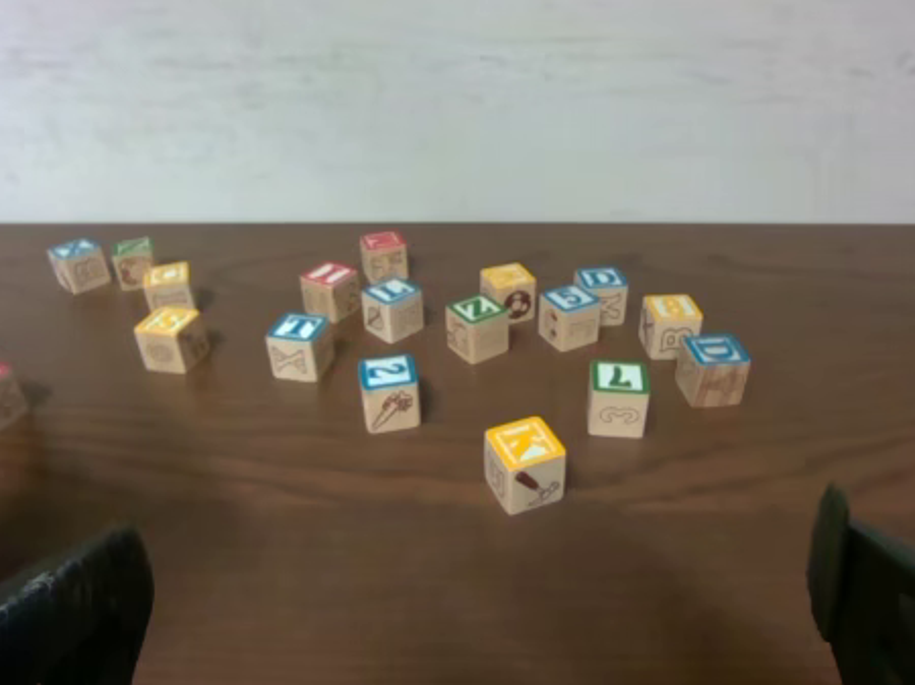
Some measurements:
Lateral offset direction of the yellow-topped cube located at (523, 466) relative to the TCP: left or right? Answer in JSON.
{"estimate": "right"}
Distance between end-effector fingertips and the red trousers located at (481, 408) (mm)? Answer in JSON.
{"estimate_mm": null}
